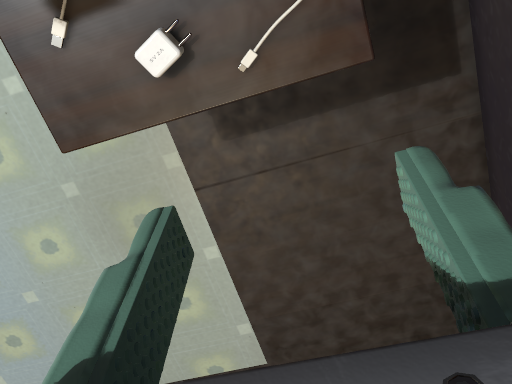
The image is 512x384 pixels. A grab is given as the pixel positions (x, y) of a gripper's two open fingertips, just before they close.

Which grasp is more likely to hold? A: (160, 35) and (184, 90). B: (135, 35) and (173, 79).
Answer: B

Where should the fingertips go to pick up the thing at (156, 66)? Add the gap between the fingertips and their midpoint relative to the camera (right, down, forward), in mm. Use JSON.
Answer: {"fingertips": [[147, 24], [186, 65]], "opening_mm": 58, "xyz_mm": [-98, -161, 528]}

